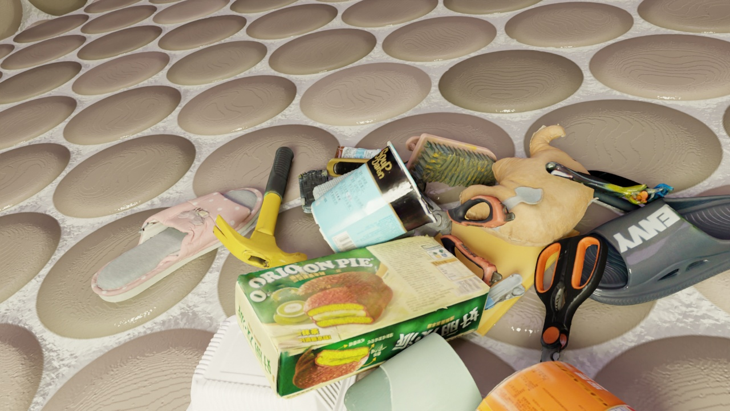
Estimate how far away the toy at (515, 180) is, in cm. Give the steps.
Edges: (479, 230), (573, 158)
Actual size: about 15.3 cm
Size in the image = sqrt((573 - 479)^2 + (230 - 158)^2) = 118 px
Focal length: about 520 px
Distance from the camera = focal length * actual size / size in the image = 520 * 15.3 / 118 = 67.4 cm
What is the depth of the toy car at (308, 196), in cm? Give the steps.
Edges: (310, 170), (310, 213)
Actual size: about 6.7 cm
Size in the image = 213 - 170 = 43 px
Distance from the camera = focal length * actual size / size in the image = 520 * 6.7 / 43 = 81.0 cm
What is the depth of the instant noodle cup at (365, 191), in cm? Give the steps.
Edges: (320, 233), (414, 180)
Actual size: about 12.7 cm
Size in the image = sqrt((414 - 320)^2 + (233 - 180)^2) = 108 px
Distance from the camera = focal length * actual size / size in the image = 520 * 12.7 / 108 = 61.1 cm
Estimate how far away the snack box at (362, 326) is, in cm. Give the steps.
Edges: (250, 347), (474, 274)
Actual size: about 24.1 cm
Size in the image = sqrt((474 - 250)^2 + (347 - 274)^2) = 236 px
Distance from the camera = focal length * actual size / size in the image = 520 * 24.1 / 236 = 53.1 cm
